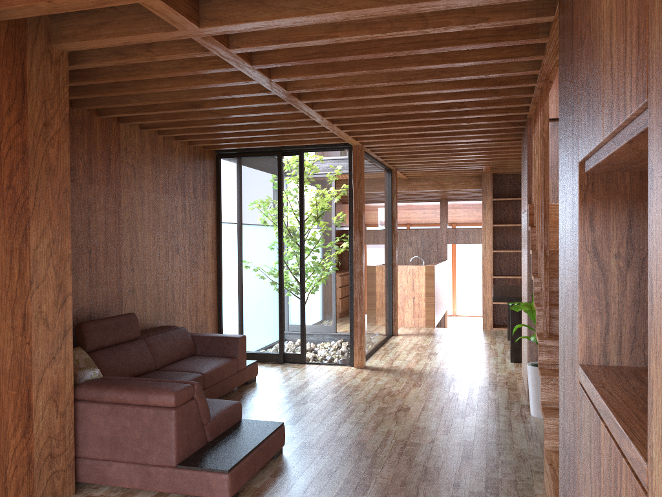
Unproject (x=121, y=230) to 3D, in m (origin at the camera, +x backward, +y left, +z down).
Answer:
(-4.72, 1.80, -0.17)

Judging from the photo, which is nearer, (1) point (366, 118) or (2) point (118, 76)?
(2) point (118, 76)

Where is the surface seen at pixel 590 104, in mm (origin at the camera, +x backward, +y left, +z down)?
(-1588, -693, -408)

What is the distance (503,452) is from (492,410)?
2.92ft

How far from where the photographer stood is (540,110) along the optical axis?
3728mm

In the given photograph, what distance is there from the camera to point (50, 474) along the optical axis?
2834 mm

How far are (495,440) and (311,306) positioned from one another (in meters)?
4.75

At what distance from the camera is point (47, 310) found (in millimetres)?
2817

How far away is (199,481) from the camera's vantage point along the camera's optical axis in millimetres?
2858

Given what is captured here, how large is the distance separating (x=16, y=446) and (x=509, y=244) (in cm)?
735

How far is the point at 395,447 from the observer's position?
365 cm

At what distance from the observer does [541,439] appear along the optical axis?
12.4ft

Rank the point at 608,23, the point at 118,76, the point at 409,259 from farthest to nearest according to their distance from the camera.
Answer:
the point at 409,259 → the point at 118,76 → the point at 608,23

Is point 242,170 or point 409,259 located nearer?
point 242,170

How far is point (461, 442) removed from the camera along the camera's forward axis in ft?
12.2

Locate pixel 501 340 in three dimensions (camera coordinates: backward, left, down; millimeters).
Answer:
(-7487, -2103, 1160)

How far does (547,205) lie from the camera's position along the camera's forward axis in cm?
354

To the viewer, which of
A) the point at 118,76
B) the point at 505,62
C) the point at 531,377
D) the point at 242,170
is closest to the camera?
the point at 505,62

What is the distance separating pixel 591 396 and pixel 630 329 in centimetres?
33

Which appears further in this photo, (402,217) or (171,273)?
(402,217)

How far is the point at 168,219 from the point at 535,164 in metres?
3.29

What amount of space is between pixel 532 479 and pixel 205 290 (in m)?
3.95

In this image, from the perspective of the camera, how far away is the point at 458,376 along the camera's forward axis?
5516 millimetres
